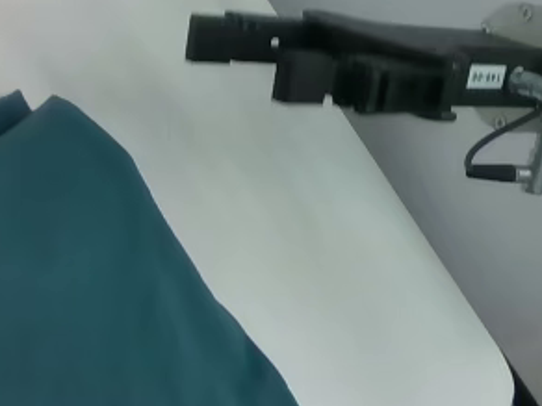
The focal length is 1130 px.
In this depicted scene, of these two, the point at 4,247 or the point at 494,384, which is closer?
the point at 4,247

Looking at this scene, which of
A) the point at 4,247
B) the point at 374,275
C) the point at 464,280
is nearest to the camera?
the point at 4,247

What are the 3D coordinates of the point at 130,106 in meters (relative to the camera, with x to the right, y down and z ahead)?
(-0.072, -0.049, 0.578)

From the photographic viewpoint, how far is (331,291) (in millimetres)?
660

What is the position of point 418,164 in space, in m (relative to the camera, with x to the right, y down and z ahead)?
(0.115, -0.030, 0.880)

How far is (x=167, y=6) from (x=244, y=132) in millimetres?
88

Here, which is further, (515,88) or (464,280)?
(464,280)

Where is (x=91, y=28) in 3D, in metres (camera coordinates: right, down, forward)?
(-0.093, -0.091, 0.587)

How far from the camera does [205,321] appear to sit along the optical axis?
0.490m

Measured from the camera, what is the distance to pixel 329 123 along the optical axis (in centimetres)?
79.9

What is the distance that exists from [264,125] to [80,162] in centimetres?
24.3

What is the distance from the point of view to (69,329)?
42.2 cm

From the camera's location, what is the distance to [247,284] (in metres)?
0.581

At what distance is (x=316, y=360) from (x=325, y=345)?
0.019 meters

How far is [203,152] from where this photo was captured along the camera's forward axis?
24.31 inches

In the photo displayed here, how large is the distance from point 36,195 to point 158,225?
0.076 m

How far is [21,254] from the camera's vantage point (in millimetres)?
419

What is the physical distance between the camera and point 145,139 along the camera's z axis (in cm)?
57.3

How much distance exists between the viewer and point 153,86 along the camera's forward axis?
609mm

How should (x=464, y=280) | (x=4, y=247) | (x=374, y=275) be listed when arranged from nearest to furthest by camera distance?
(x=4, y=247) < (x=374, y=275) < (x=464, y=280)

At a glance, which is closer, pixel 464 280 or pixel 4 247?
pixel 4 247
